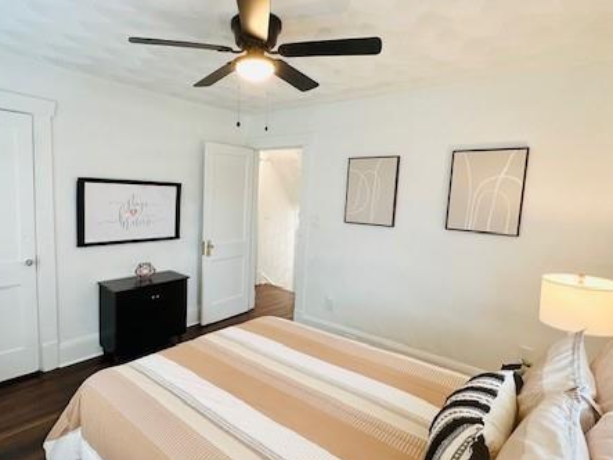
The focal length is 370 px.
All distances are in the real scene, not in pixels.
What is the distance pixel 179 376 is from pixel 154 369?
0.15 m

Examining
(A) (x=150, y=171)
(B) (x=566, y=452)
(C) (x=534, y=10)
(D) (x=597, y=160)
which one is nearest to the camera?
(B) (x=566, y=452)

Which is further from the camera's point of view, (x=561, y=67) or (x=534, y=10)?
(x=561, y=67)

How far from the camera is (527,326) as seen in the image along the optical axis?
2927 millimetres

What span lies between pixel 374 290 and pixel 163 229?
83.5 inches

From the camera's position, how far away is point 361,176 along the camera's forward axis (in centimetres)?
356

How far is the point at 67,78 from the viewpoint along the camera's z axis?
8.62ft

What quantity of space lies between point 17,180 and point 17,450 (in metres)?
1.79

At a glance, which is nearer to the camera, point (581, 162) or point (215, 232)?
point (581, 162)

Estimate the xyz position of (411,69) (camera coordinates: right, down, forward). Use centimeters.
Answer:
(74, -117, 285)

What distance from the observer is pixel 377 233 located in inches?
139

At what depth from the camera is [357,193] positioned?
359 centimetres

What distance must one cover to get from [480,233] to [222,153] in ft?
8.30

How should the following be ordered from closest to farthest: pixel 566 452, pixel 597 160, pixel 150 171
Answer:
pixel 566 452 < pixel 597 160 < pixel 150 171

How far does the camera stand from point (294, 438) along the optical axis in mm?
1379

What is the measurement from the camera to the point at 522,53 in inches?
102

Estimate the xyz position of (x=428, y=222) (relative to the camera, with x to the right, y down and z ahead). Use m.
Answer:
(0.99, -0.06, 3.27)

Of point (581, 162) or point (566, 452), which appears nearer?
point (566, 452)

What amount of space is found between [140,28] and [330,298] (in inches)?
113

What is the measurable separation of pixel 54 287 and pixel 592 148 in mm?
4002

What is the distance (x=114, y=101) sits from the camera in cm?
297

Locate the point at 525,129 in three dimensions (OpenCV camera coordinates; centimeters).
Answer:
(151, -71, 287)

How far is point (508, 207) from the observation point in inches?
115
